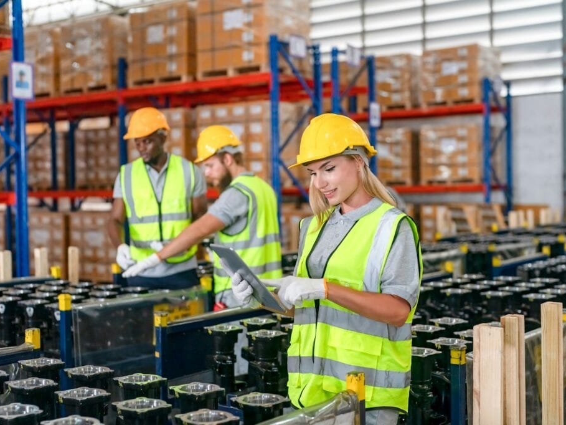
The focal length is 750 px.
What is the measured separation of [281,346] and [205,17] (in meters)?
6.79

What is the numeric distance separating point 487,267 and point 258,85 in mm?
4491

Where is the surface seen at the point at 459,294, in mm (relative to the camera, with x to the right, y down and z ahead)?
(997, 463, 4234)

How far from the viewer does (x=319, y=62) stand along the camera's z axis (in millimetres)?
9385

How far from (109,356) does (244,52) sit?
582 centimetres

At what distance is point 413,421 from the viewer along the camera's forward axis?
2986 millimetres

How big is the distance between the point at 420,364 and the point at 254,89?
293 inches

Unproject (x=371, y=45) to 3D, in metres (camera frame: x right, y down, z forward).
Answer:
(1.95, -3.68, 16.56)

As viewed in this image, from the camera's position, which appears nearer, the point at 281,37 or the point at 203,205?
the point at 203,205

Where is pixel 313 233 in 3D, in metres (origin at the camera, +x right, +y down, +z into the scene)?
(0.10, 0.07, 2.48)

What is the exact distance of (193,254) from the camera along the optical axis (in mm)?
4877

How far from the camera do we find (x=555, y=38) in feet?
46.4

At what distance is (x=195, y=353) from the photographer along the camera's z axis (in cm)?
362

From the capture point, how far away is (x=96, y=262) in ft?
38.5

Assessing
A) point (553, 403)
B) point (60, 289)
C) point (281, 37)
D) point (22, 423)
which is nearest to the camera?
point (22, 423)

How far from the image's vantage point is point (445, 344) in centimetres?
316

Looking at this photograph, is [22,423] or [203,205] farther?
[203,205]

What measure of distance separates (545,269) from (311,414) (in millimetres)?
3746

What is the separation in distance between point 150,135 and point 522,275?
110 inches

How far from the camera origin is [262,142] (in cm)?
903

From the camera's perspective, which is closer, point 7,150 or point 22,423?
point 22,423

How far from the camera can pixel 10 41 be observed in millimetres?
7840

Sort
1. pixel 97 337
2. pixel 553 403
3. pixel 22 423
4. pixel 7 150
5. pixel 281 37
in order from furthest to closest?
1. pixel 7 150
2. pixel 281 37
3. pixel 97 337
4. pixel 553 403
5. pixel 22 423
